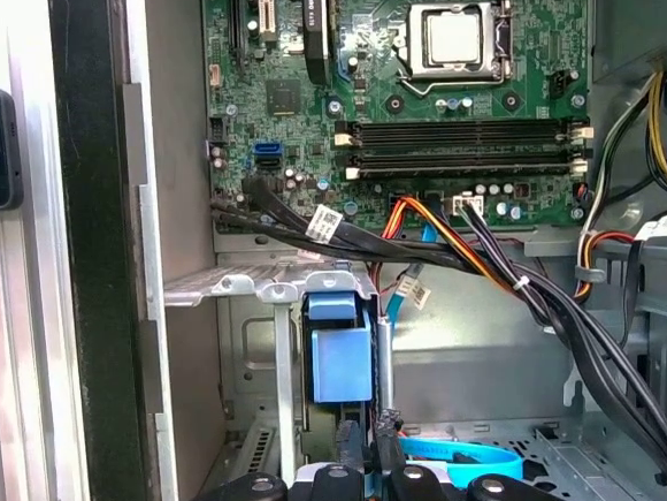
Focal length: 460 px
The depth at the disk at pixel [342, 366] is 16.1 centimetres.
Along the camera's viewing axis, point [520, 282] is 24.2 centimetres out.
Looking through the camera, point [357, 318] is about 16.9 centimetres away.
Measured point to point, point [361, 410] and point [520, 282] are 12.4 centimetres apart.
Weighing point [562, 378] against point [469, 256] for camera distance, the nearer is point [469, 256].
In this image, the depth of point [361, 410] is roughly 16.7 centimetres.
Between point [503, 407] and point [298, 488], the greater distance from the camera belongs to point [503, 407].
